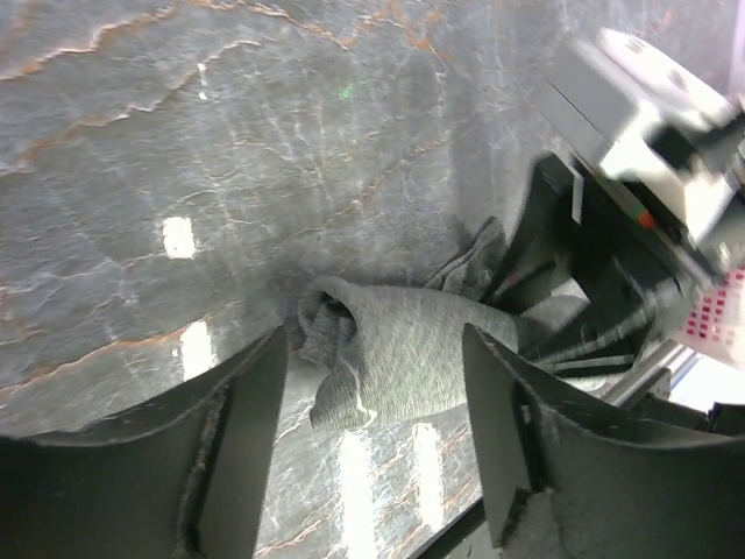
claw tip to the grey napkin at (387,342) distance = 0.044 m
